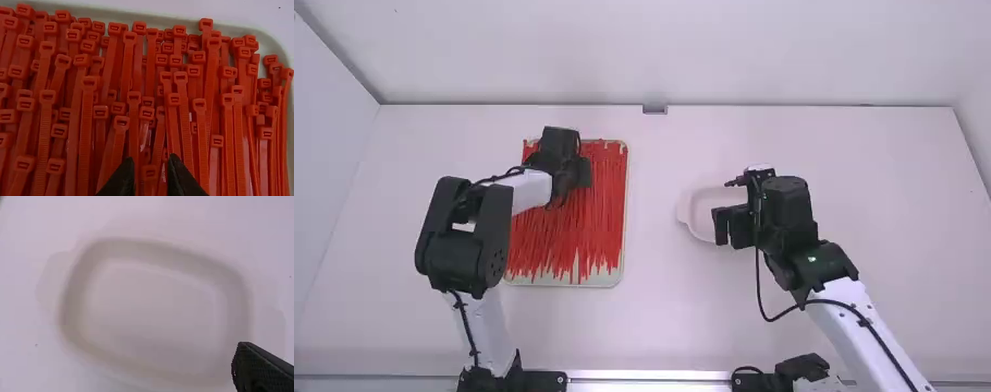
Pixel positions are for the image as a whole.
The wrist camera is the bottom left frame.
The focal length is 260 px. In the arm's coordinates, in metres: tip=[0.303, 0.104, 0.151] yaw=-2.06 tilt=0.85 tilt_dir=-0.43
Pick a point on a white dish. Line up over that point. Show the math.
White dish: pixel (156, 301)
Spot straight below the gripper: (125, 367)
Gap right in the picture: about 0.035 m
Gap up in the picture: about 0.070 m
Picture right, in the arm's axes = (cos(yaw), sin(yaw)) = (cos(-2.06), sin(-2.06)) = (-0.470, -0.883)
Picture up, in the arm's axes = (-sin(yaw), cos(yaw)) = (0.883, -0.470)
Move = gap right * picture right + gap up * picture up = 0.035 * (-0.470, -0.883) + 0.070 * (0.883, -0.470) = (0.045, -0.064) m
New position = tip + move = (0.303, 0.104) + (0.045, -0.064) = (0.348, 0.040) m
Distance to move = sqrt(0.045^2 + (-0.064)^2) = 0.078 m
Lined up before moving (within 0.02 m)? 0.078 >= 0.02, so no
